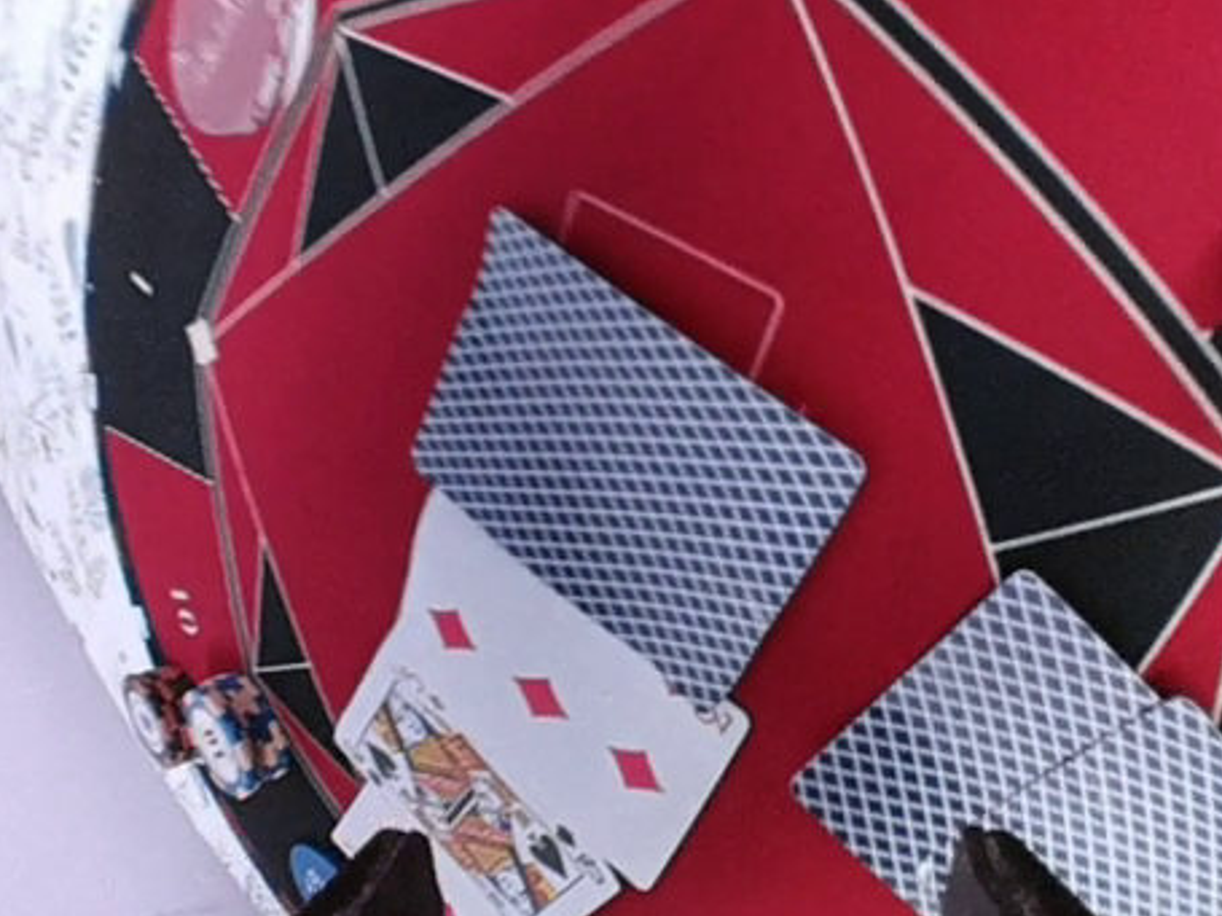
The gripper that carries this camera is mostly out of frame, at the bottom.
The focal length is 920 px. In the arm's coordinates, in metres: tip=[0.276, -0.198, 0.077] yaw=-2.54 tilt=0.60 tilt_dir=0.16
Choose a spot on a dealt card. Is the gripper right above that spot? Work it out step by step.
Dealt card: pixel (1024, 689)
Where the gripper would land: (889, 670)
Offset right in the picture ≈ 0.023 m
Offset up in the picture ≈ 0.002 m
Picture right, in the arm's axes = (cos(yaw), sin(yaw)) = (cos(-2.54), sin(-2.54)) = (-0.824, -0.566)
Picture up, in the arm's axes = (-sin(yaw), cos(yaw)) = (0.566, -0.824)
Move = offset right * picture right + offset up * picture up = 0.023 * (-0.824, -0.566) + 0.002 * (0.566, -0.824) = (-0.018, -0.015) m
New position = tip + move = (0.276, -0.198) + (-0.018, -0.015) = (0.258, -0.213) m
Distance to move = sqrt((-0.018)^2 + (-0.015)^2) = 0.023 m
Lined up (within 0.02 m)? 0.023 >= 0.02, so no
